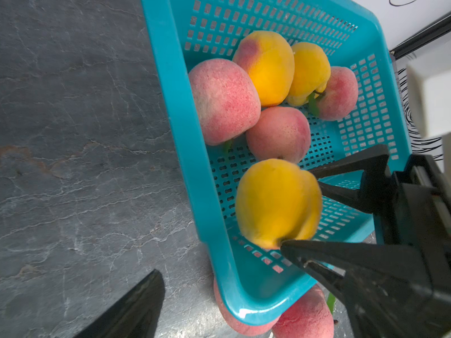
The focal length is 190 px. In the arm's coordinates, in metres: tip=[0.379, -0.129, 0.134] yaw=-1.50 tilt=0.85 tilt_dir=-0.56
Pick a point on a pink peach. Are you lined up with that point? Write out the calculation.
Pink peach: pixel (225, 94)
Where the gripper would land if lowered straight down: (233, 267)
Gap right in the image ≈ 0.004 m
Gap up in the image ≈ 0.118 m
Image right, in the arm's axes = (cos(yaw), sin(yaw)) = (cos(-1.50), sin(-1.50)) = (0.071, -0.997)
Image up, in the arm's axes = (-sin(yaw), cos(yaw)) = (0.997, 0.071)
Move = gap right · image right + gap up · image up = 0.004 · (0.071, -0.997) + 0.118 · (0.997, 0.071) = (0.118, 0.004) m
Goal = tip + move = (0.379, -0.129) + (0.118, 0.004) = (0.497, -0.125) m
Distance to move = √(0.118² + 0.004²) = 0.118 m
Lined up (within 0.02 m)? 0.118 ≥ 0.02, so no
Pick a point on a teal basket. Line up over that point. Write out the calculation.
Teal basket: pixel (196, 31)
Where the gripper would land if lowered straight down: (233, 267)
Gap right in the image ≈ -0.011 m
Gap up in the image ≈ 0.202 m
Image right, in the arm's axes = (cos(yaw), sin(yaw)) = (cos(-1.50), sin(-1.50)) = (0.071, -0.997)
Image up, in the arm's axes = (-sin(yaw), cos(yaw)) = (0.997, 0.071)
Move = gap right · image right + gap up · image up = -0.011 · (0.071, -0.997) + 0.202 · (0.997, 0.071) = (0.201, 0.025) m
Goal = tip + move = (0.379, -0.129) + (0.201, 0.025) = (0.580, -0.104) m
Distance to move = √(0.201² + 0.025²) = 0.203 m
Lined up to begin with (within 0.02 m)? 0.203 ≥ 0.02, so no
